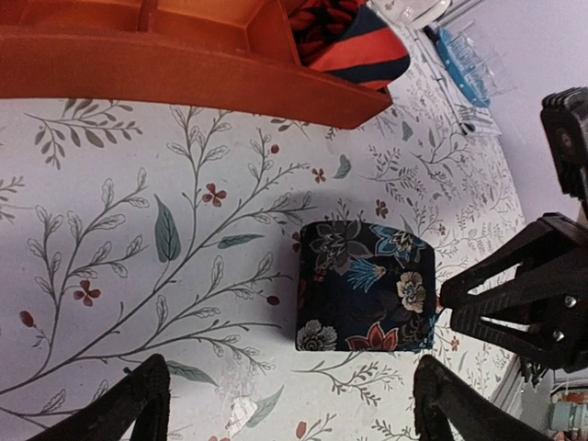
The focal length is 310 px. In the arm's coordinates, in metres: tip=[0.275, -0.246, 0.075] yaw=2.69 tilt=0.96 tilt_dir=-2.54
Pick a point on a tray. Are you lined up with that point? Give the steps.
Tray: at (185, 73)
Going straight down, the gripper lands at: (213, 354)
Gap right in the picture ≈ -0.041 m
Gap up in the picture ≈ 0.138 m
Picture right, in the arm's axes = (cos(yaw), sin(yaw)) = (cos(2.69), sin(2.69)) = (-0.900, 0.436)
Picture up, in the arm's axes = (-sin(yaw), cos(yaw)) = (-0.436, -0.900)
Move = gap right * picture right + gap up * picture up = -0.041 * (-0.900, 0.436) + 0.138 * (-0.436, -0.900) = (-0.023, -0.142) m
Target = tip + move = (0.275, -0.246) + (-0.023, -0.142) = (0.252, -0.388) m
Distance to move = sqrt((-0.023)^2 + (-0.142)^2) = 0.144 m
Lined up (within 0.02 m)? 0.144 >= 0.02, so no
